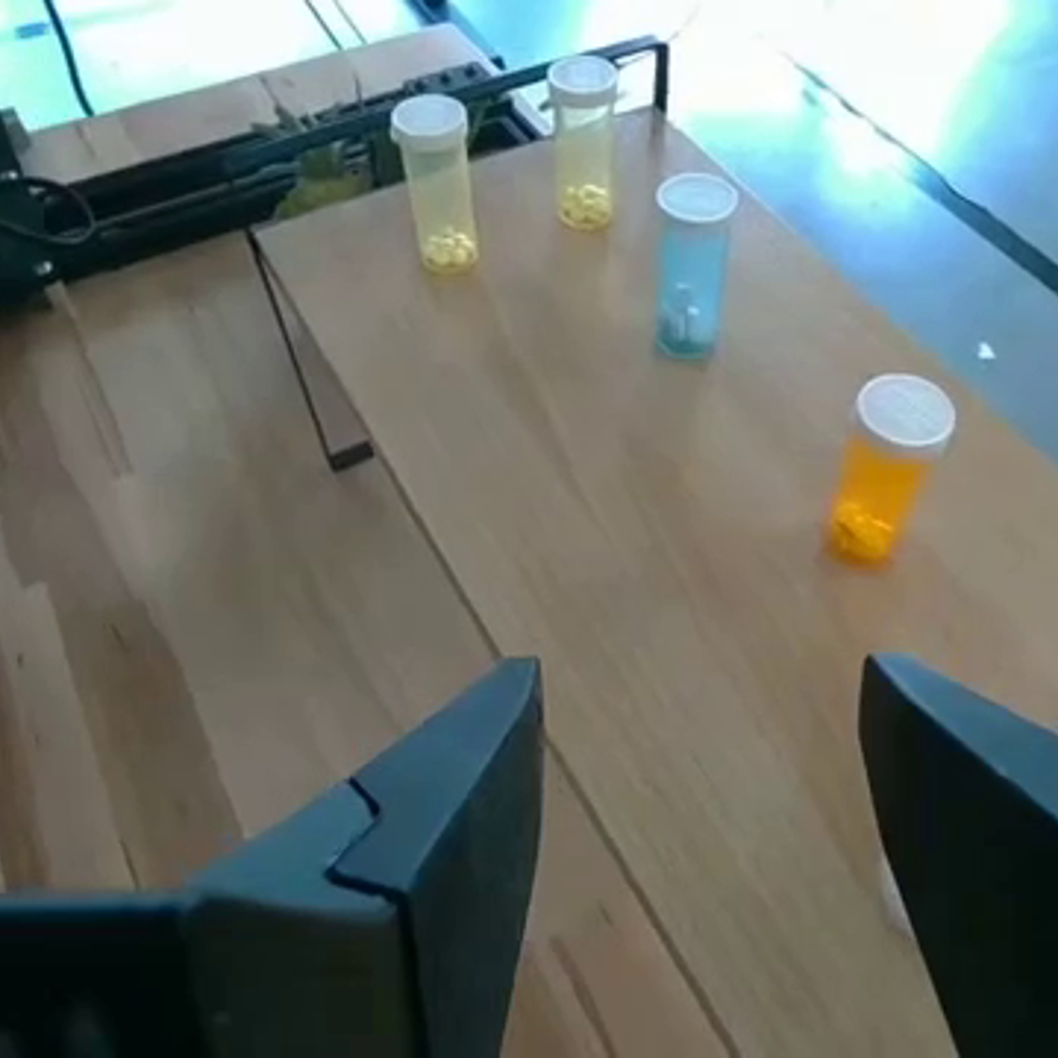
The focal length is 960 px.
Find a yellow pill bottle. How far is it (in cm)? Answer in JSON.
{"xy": [427, 119], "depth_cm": 33.7}
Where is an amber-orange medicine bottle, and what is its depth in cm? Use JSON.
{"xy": [906, 409], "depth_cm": 25.7}
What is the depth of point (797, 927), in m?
0.235
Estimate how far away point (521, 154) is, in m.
0.425
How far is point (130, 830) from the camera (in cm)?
38.9
